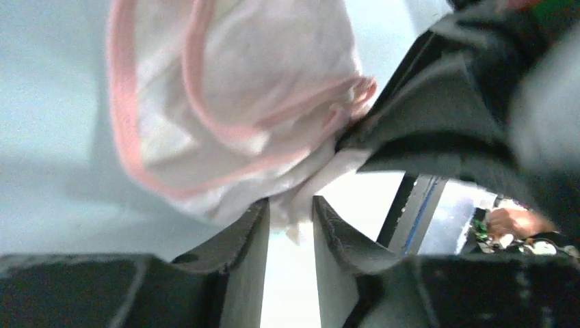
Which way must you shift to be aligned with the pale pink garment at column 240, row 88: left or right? Left
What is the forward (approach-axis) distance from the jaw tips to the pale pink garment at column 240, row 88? Approximately 20 millimeters
